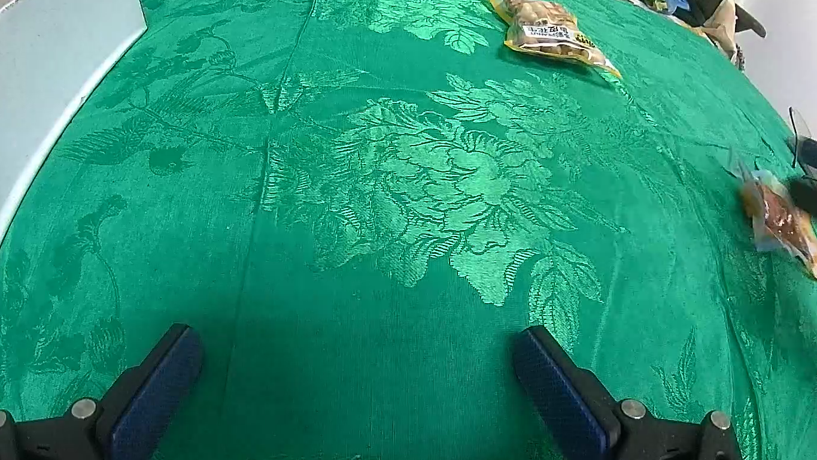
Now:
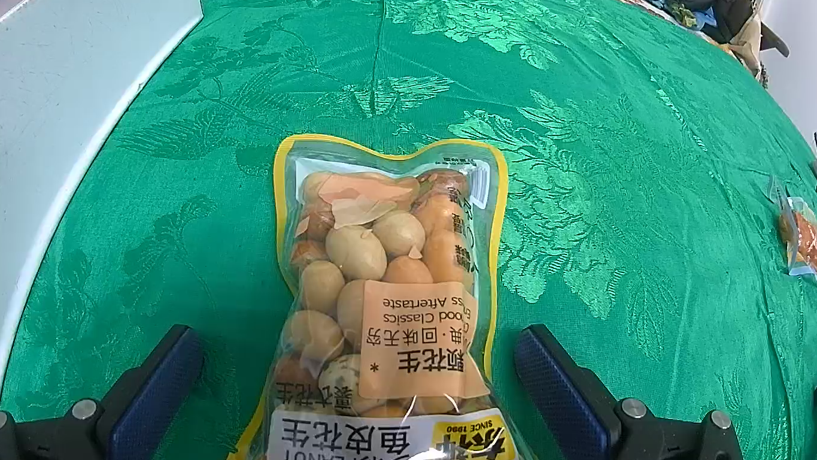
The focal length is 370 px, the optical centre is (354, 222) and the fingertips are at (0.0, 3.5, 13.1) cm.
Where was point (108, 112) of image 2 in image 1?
[51, 125]
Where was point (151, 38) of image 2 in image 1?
[91, 53]
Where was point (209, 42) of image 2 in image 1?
[147, 53]
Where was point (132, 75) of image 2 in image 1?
[74, 90]
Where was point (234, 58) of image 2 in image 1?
[165, 67]
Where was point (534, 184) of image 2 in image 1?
[430, 166]
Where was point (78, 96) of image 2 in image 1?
[22, 114]
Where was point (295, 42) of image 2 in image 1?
[221, 47]
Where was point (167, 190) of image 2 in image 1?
[91, 192]
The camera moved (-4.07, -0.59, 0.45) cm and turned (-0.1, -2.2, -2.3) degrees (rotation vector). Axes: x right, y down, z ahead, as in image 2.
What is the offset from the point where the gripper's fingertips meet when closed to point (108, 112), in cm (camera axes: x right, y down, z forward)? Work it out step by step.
Same point in image 1: (51, 125)
Lens distortion: too large to triangulate
Depth by eye ≈ 17.5 cm
Right of the camera ≈ -14.5 cm
Down from the camera ≈ -6.4 cm
From the fingertips = (right, down, depth) - fingertips = (-14.5, -6.4, 17.5) - (0.0, 3.5, 13.1) = (-14.5, -9.9, 4.4) cm
Between the fingers? no
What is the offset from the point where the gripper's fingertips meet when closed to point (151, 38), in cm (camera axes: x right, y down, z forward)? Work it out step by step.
Same point in image 1: (91, 53)
Lens distortion: too large to triangulate
Depth by eye ≈ 20.4 cm
Right of the camera ≈ -14.1 cm
Down from the camera ≈ -12.7 cm
From the fingertips = (right, down, depth) - fingertips = (-14.1, -12.7, 20.4) - (0.0, 3.5, 13.1) = (-14.1, -16.2, 7.3) cm
Between the fingers? no
